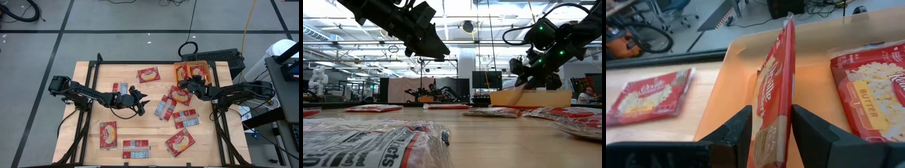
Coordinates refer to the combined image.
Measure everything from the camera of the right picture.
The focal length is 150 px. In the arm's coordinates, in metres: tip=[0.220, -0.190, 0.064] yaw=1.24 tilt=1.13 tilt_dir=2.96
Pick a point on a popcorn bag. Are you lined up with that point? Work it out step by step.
Popcorn bag: pixel (776, 93)
Where the gripper would land if lowered vertically: (770, 110)
Gap right in the image ≈ 0.006 m
Gap up in the image ≈ 0.010 m
Image right, in the arm's axes = (cos(yaw), sin(yaw)) = (cos(1.24), sin(1.24)) = (0.325, 0.946)
Image up, in the arm's axes = (-sin(yaw), cos(yaw)) = (-0.946, 0.325)
Move = gap right × image right + gap up × image up = 0.006 × (0.325, 0.946) + 0.010 × (-0.946, 0.325) = (-0.008, 0.009) m
New position = tip + move = (0.220, -0.190) + (-0.008, 0.009) = (0.212, -0.181) m
Length of the move = √((-0.008)² + 0.009²) = 0.012 m
Lined up (within 0.02 m)? 0.012 < 0.02, so yes
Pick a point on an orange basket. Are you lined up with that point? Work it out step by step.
Orange basket: pixel (818, 80)
Where the gripper would land if lowered vertically: (770, 110)
Gap right in the image ≈ 0.057 m
Gap up in the image ≈ 0.087 m
Image right, in the arm's axes = (cos(yaw), sin(yaw)) = (cos(1.24), sin(1.24)) = (0.325, 0.946)
Image up, in the arm's axes = (-sin(yaw), cos(yaw)) = (-0.946, 0.325)
Move = gap right × image right + gap up × image up = 0.057 × (0.325, 0.946) + 0.087 × (-0.946, 0.325) = (-0.064, 0.082) m
New position = tip + move = (0.220, -0.190) + (-0.064, 0.082) = (0.156, -0.108) m
Length of the move = √((-0.064)² + 0.082²) = 0.104 m
Lined up (within 0.02 m)? 0.104 ≥ 0.02, so no
